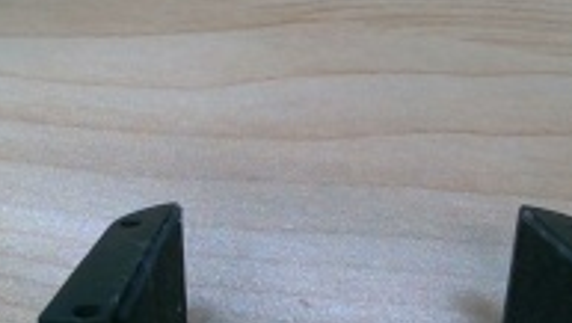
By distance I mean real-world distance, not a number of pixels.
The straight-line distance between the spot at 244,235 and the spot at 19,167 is 47 millimeters.
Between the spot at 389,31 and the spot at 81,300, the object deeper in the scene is the spot at 389,31.
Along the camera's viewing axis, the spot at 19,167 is 126 millimeters out.
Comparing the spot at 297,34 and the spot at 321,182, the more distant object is the spot at 297,34.
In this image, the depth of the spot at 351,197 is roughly 122 millimeters.
